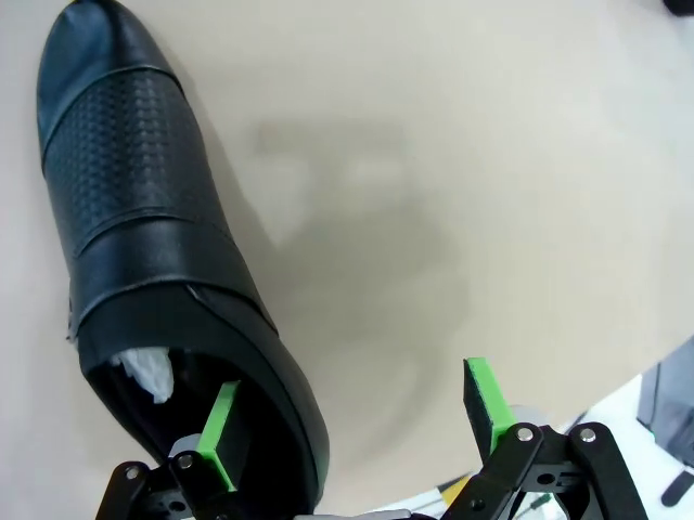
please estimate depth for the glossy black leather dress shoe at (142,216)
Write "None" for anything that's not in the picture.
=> Around 11.9 centimetres.
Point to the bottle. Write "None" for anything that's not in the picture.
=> None
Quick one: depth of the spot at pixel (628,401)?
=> Around 46.0 centimetres.
